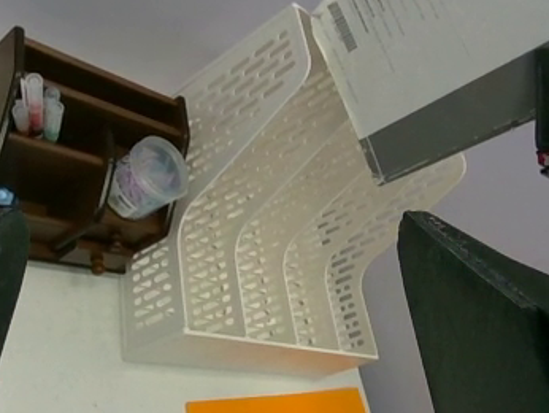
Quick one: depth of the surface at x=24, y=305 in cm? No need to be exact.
53
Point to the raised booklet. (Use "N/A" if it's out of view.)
x=502, y=19
